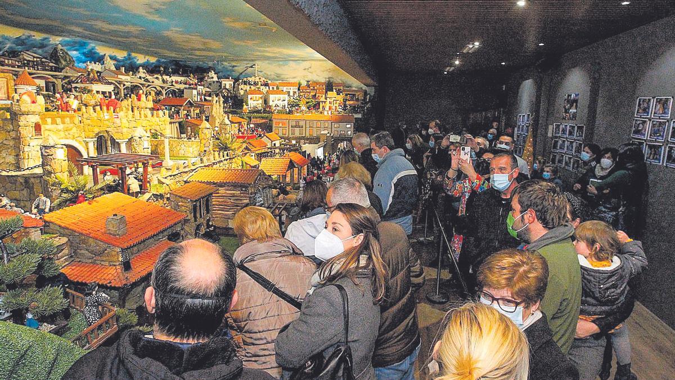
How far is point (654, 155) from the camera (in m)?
5.57
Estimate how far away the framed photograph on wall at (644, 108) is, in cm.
588.1
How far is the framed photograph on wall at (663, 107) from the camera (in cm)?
540.2
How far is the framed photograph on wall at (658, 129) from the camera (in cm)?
548.8
